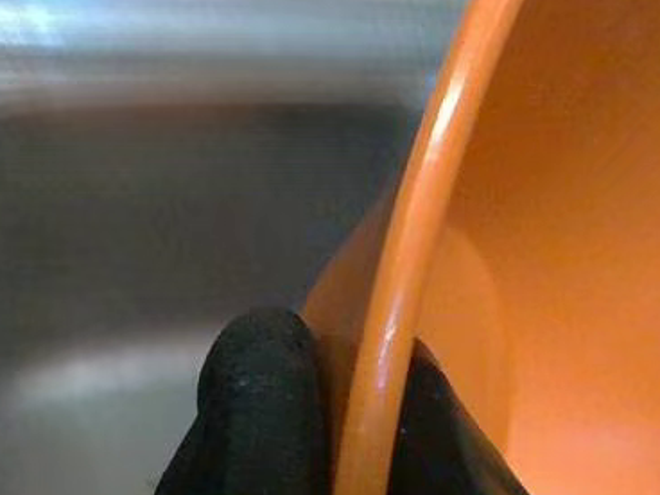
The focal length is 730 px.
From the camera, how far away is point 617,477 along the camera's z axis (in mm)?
186

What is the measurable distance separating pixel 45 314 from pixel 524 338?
21.8 cm

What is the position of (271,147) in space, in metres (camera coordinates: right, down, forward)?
(-0.027, -0.045, 0.339)

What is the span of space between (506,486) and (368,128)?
11.78 inches

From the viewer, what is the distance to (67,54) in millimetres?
330

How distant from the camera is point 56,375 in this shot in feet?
1.069

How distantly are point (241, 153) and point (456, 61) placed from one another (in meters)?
0.273

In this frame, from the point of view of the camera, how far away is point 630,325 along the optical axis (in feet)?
0.624

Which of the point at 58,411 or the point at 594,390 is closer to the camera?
the point at 594,390

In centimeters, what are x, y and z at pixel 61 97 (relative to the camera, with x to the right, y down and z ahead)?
(-11.1, -6.2, 29.5)

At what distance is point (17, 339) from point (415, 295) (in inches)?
11.15

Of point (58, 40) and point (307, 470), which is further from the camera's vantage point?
point (58, 40)

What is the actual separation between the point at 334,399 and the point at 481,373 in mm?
108

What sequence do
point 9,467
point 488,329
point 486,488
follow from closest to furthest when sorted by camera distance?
point 486,488 → point 488,329 → point 9,467

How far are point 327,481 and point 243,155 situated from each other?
0.281 metres

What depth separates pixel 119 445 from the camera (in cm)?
33.2

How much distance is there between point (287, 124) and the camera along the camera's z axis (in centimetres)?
33.8

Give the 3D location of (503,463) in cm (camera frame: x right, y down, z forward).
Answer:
(1.6, 2.0, 6.7)

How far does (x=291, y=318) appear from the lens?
0.086 m

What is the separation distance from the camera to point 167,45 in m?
0.349

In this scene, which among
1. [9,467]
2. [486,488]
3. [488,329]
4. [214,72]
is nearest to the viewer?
[486,488]

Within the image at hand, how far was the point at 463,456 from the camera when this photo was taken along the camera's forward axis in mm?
64

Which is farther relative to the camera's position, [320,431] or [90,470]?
[90,470]
